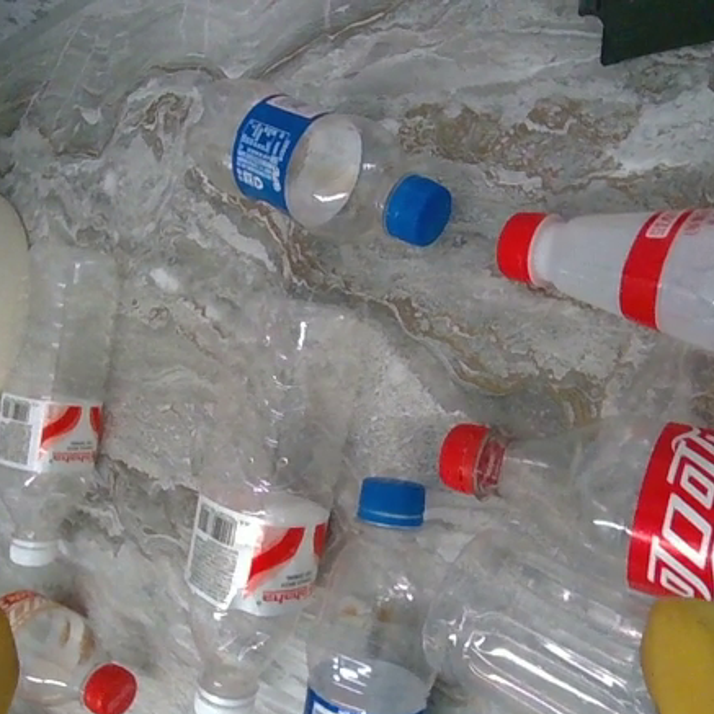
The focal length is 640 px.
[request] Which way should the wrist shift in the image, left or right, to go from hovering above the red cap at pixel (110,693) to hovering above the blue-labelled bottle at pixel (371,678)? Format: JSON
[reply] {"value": "right"}
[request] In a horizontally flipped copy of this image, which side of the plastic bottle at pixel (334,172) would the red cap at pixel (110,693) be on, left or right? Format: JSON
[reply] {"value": "right"}
